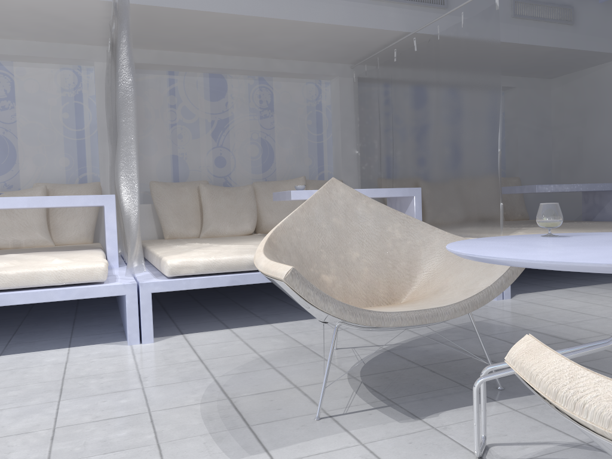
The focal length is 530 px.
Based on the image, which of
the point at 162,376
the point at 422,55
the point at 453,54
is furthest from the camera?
the point at 422,55

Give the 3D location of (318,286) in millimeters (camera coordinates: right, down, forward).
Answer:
(48, 214, 1990)

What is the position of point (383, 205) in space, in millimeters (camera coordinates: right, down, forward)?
(329, -100, 2251)

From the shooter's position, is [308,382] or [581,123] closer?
[308,382]

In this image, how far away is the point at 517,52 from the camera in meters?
4.94

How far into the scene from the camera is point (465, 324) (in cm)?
274

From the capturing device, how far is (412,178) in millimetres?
4262

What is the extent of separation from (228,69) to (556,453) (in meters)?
4.16

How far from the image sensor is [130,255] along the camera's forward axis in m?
2.51

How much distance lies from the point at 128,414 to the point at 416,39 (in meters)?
3.83

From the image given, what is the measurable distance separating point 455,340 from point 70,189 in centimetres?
325

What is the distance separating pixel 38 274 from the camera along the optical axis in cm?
242

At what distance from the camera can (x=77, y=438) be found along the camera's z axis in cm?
151

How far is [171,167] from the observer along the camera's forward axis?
4.76 m

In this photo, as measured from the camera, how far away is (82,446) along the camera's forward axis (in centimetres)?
146

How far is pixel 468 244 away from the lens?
1288mm

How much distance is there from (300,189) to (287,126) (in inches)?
55.5

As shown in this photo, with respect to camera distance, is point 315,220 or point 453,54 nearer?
point 315,220

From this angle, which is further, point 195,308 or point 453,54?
point 453,54

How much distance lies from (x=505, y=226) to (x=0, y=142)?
13.8ft

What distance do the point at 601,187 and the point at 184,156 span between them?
12.4 feet

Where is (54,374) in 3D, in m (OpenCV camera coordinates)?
(-1.01, 0.58, 2.13)

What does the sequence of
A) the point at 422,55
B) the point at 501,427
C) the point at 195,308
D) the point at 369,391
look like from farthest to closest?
the point at 422,55 > the point at 195,308 > the point at 369,391 > the point at 501,427
